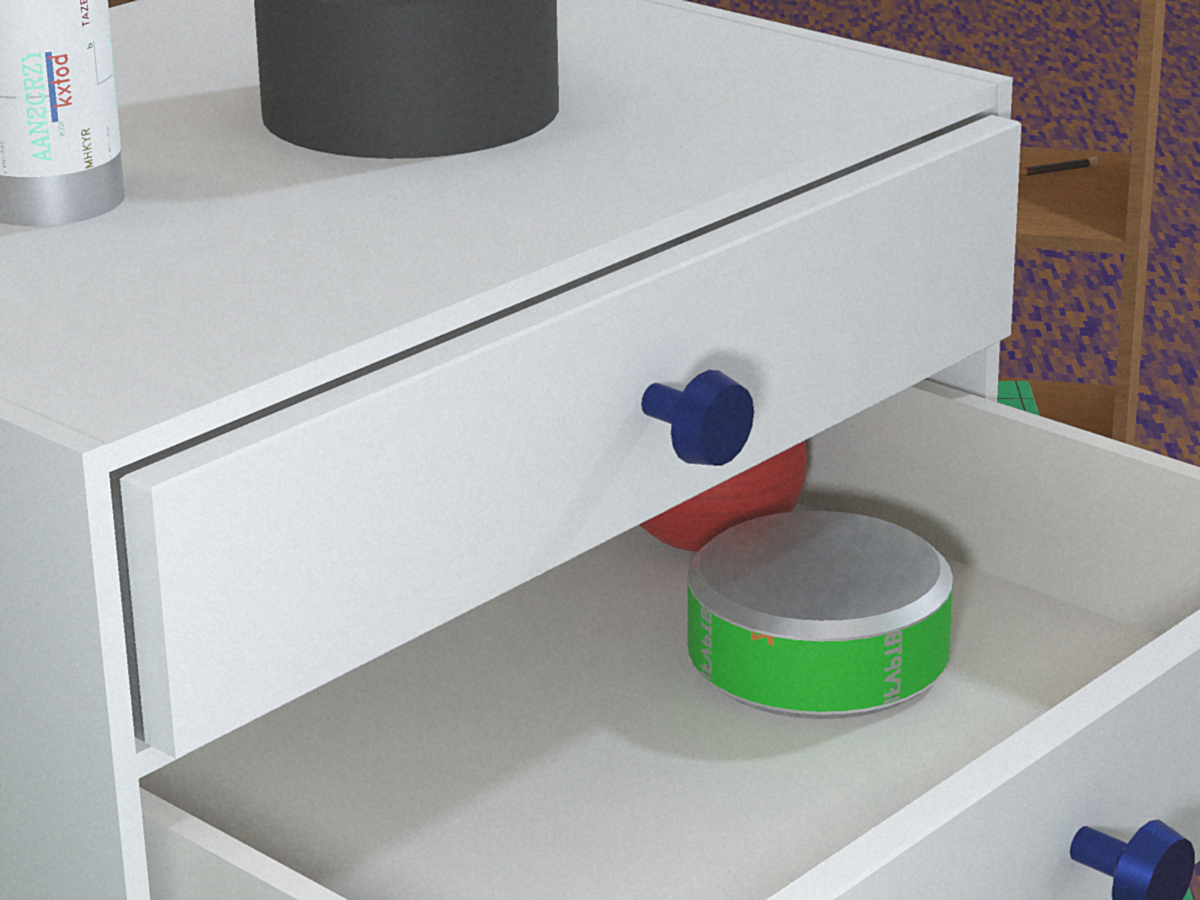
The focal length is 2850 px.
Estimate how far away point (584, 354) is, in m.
0.790
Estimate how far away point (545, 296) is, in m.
0.990
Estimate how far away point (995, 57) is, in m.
4.613
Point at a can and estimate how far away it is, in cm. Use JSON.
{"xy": [819, 614], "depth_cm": 88.4}
